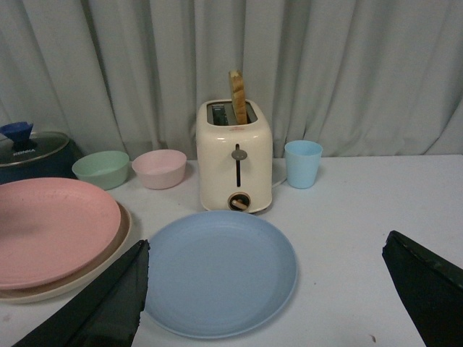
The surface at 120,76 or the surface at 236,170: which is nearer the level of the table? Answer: It's the surface at 236,170.
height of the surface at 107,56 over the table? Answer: It's 25.1 centimeters up.
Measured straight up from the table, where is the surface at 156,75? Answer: It's 21.4 centimeters up.
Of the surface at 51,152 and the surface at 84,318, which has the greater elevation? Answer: The surface at 84,318 is higher.
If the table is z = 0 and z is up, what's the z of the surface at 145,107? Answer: It's 14.9 centimeters up.
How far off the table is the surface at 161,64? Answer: It's 23.7 centimeters up.
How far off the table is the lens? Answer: It's 33.3 centimeters up.
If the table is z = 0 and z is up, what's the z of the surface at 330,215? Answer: Its height is 0.0 centimeters.
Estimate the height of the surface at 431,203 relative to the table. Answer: It's 0.0 centimeters up.
